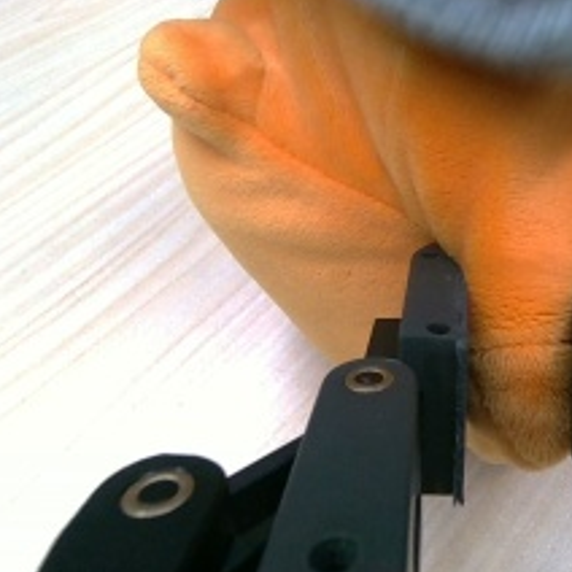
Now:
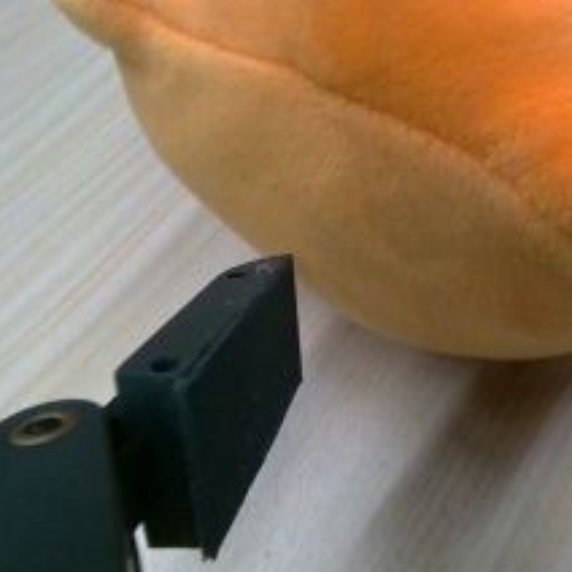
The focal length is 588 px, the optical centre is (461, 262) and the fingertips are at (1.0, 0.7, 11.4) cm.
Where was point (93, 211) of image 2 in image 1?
[99, 217]
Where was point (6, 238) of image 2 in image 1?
[17, 232]
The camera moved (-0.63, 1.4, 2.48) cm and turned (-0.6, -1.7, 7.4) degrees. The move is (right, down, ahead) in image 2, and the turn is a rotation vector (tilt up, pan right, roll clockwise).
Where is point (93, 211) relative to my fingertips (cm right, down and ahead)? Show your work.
In image 1: (99, 217)
Lens distortion: small
Corrected for the turn = (99, 217) rotated by (0.6, 1.7, -7.4) degrees = (119, 257)
Shift in y = 257 − 211 = 46 px
Pixels from centre = 257 − 262 = -5 px
Depth = (focal length × move down − pixels from centre × move ahead) ÷ shift = (588 × 1.4 − (-5) × 2.48) ÷ 46 = (823.2 − (-12.4)) ÷ 46 = 835.6 ÷ 46 = 18.2 cm
Right of the camera = (x − centre x) × depth ÷ focal length = (93 − 461) × 18.2 ÷ 588 = -11.4 cm
Down from the camera = (y − centre y) × depth ÷ focal length = (211 − 262) × 18.2 ÷ 588 = -1.6 cm
From the fingertips = (right, down, depth) − fingertips = (-11.4, -1.6, 18.2) − (1.0, 0.7, 11.4) = (-12.4, -2.3, 6.8) cm
Between the fingers? no
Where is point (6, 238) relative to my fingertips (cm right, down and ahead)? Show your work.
In image 1: (17, 232)
Lens distortion: small
Corrected for the turn = (17, 232) rotated by (0.6, 1.7, -7.4) degrees = (43, 282)
Shift in y = 282 − 238 = 44 px
Pixels from centre = 282 − 262 = 20 px
Depth = (focal length × move down − pixels from centre × move ahead) ÷ shift = (588 × 1.4 − 20 × 2.48) ÷ 44 = (823.2 − 49.6) ÷ 44 = 773.6 ÷ 44 = 17.6 cm
Right of the camera ≈ -13.8 cm
Down from the camera ≈ -0.7 cm
From the fingertips = (right, down, depth) − fingertips = (-13.8, -0.7, 17.6) − (1.0, 0.7, 11.4) = (-14.8, -1.4, 6.2) cm
Between the fingers? no
